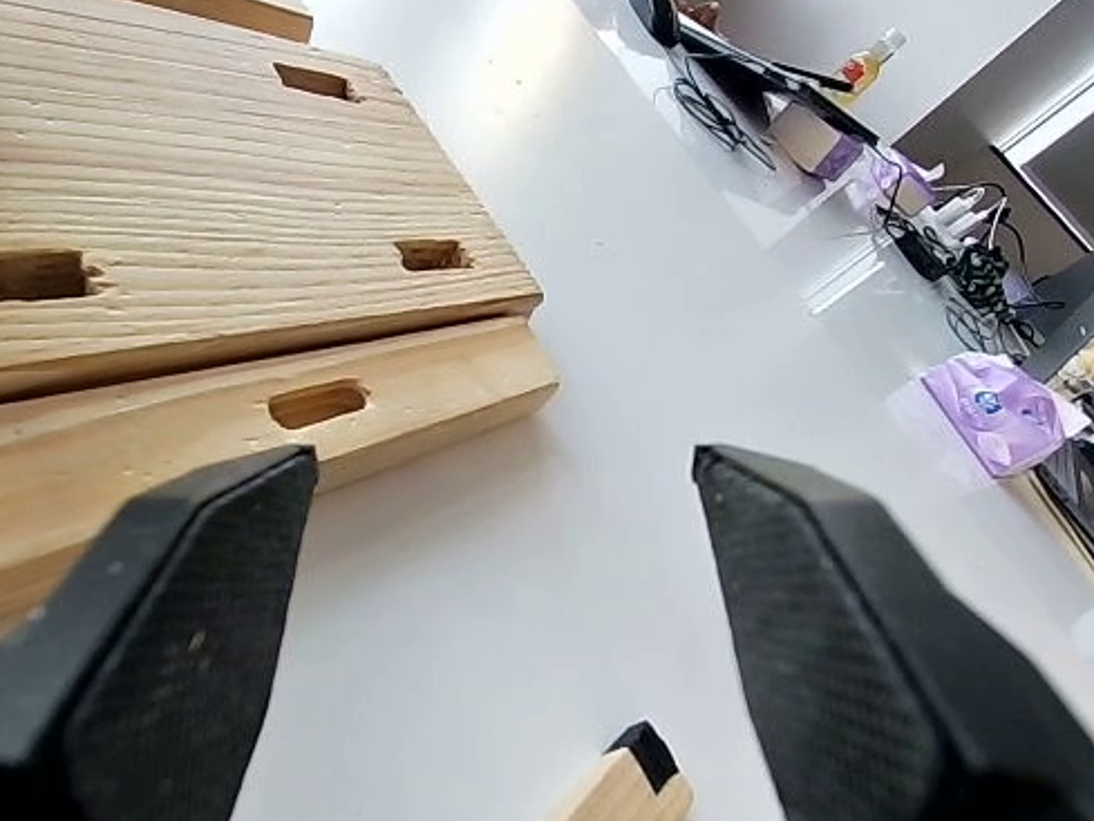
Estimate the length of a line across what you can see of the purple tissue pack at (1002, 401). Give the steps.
Physical size ~ 11.8 cm
Edges: (967, 355), (1046, 458)
Size in the image = sqrt((1046 - 967)**2 + (458 - 355)**2) = 130 px
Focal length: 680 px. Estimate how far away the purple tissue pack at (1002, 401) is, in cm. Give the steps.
Distance = focal length * physical size / size in the image = 680 * 11.8 / 130 = 61.7 cm
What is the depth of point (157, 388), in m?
0.151
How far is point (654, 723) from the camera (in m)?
0.213
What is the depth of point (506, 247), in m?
0.274
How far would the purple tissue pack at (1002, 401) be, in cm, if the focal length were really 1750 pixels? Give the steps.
Distance = focal length * physical size / size in the image = 1750 * 11.8 / 130 = 158.8 cm
